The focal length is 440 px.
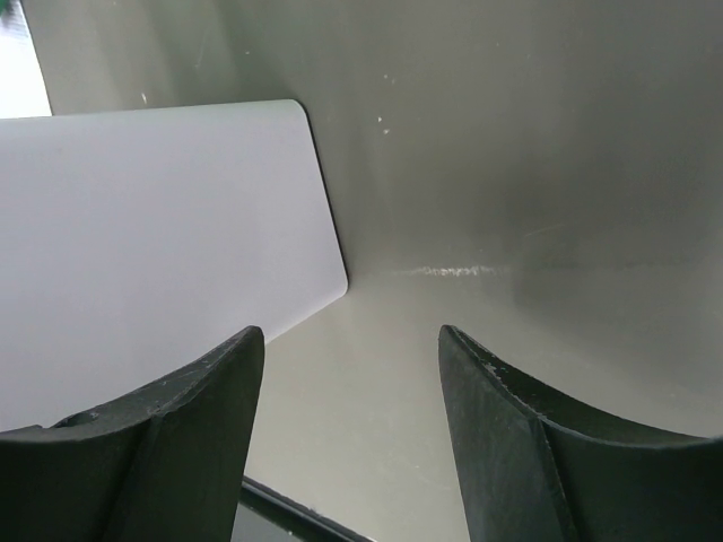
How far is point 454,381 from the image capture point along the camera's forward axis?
0.412 feet

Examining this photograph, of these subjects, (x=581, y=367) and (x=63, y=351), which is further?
(x=581, y=367)

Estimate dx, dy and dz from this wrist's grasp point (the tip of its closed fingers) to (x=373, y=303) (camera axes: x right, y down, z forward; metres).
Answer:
(0.009, -0.007, 0.054)

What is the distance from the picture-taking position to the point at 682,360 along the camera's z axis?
12.8cm

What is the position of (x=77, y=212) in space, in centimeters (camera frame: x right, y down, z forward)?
(-7.7, -1.7, 11.8)

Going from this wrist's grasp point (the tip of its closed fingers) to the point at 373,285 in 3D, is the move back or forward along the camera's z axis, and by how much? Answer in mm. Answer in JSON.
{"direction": "forward", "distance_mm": 50}

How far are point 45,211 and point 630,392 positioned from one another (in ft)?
0.588

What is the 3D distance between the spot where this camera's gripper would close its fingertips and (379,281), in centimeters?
5.1

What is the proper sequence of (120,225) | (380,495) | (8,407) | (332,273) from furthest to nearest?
(380,495) > (332,273) > (120,225) > (8,407)

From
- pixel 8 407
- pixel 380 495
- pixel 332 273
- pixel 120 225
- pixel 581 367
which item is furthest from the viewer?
pixel 380 495

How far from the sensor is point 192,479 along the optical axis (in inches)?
3.33

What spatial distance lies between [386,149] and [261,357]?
0.089m

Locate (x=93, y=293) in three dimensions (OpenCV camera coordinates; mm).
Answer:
(-74, 5, 121)

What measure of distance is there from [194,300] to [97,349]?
0.032 meters

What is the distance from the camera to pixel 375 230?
7.36 inches

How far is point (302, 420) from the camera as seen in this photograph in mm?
285

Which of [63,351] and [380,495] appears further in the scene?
[380,495]

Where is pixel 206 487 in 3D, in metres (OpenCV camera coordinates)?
(-0.033, 0.045, 0.092)

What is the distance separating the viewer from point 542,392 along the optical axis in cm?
9.0

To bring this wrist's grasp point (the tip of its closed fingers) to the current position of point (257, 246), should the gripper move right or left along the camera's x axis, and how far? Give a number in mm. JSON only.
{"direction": "left", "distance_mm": 35}

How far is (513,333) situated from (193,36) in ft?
0.672

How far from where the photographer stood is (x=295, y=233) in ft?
0.591

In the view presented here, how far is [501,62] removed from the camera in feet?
0.430

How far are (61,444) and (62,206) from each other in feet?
0.294

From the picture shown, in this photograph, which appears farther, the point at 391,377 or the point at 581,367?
the point at 391,377

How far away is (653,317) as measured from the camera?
12.9cm

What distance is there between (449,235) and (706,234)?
0.251 ft
